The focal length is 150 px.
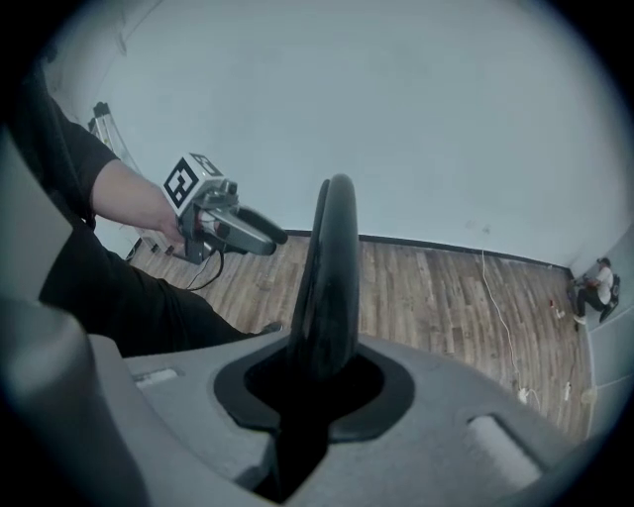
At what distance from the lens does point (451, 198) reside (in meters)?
0.803

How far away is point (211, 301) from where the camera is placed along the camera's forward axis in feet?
3.508

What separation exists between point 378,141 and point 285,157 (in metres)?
0.560

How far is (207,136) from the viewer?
72.4 centimetres

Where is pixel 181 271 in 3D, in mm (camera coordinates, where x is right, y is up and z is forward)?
(-1436, -181, 1252)

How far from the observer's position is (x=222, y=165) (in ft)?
2.997

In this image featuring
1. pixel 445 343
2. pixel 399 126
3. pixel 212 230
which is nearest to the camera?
pixel 212 230

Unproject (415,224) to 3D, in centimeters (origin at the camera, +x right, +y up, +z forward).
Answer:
(77.8, 24.3, 106.4)

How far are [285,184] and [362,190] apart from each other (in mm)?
534

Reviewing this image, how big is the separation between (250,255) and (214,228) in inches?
49.03

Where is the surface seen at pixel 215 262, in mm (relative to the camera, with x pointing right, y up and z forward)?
(-1003, -81, 1295)

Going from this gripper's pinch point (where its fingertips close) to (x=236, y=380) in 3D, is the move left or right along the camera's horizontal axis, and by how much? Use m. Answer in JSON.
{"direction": "left", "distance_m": 0.031}

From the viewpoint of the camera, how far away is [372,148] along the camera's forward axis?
0.704 m

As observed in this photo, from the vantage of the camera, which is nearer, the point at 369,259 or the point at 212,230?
the point at 212,230

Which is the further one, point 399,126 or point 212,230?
point 399,126

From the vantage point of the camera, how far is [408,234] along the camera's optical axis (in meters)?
1.159

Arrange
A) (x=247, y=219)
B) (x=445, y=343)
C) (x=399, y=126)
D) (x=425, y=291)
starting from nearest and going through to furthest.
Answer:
(x=247, y=219)
(x=399, y=126)
(x=445, y=343)
(x=425, y=291)

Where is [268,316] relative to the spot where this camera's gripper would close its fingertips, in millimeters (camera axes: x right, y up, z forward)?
(-347, -391, 896)

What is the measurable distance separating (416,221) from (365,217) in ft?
1.360

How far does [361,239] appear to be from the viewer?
131.1cm

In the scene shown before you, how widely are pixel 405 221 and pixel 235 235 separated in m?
1.211

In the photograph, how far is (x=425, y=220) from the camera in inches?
39.70

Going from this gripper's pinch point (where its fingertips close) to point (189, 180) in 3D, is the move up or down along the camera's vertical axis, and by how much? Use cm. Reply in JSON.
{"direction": "up", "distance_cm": 14.7}

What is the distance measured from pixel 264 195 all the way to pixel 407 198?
105.6 cm

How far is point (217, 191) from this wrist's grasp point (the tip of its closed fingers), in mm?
214

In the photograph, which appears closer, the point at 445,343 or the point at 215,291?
the point at 445,343

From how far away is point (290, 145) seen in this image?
2.522ft
